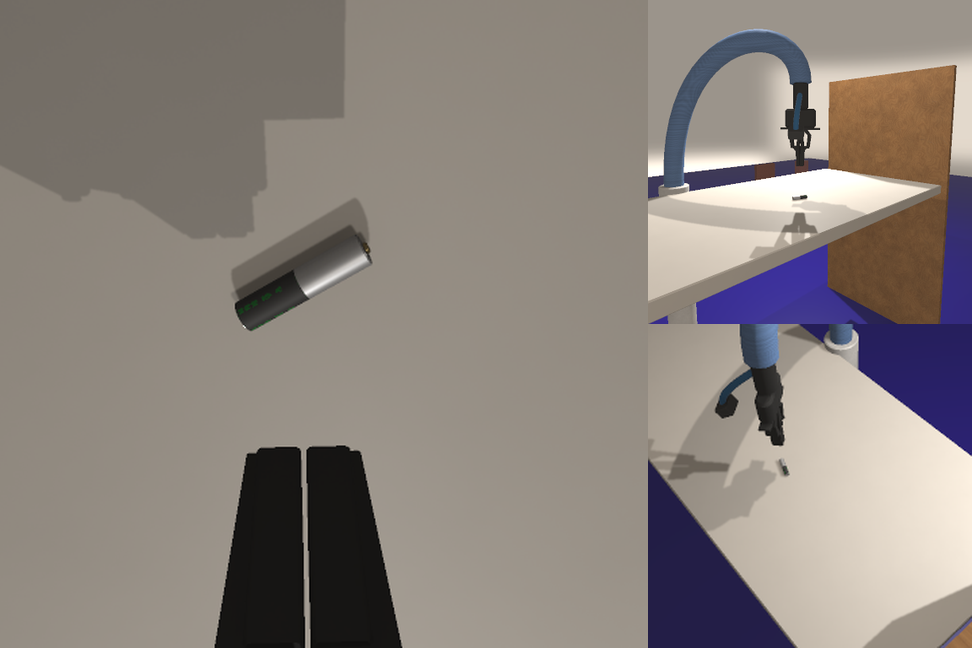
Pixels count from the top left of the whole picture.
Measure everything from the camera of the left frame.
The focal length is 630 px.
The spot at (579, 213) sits nineteen centimetres from the camera.
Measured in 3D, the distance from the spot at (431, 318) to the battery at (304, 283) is five centimetres.
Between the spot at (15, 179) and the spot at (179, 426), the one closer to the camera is the spot at (15, 179).
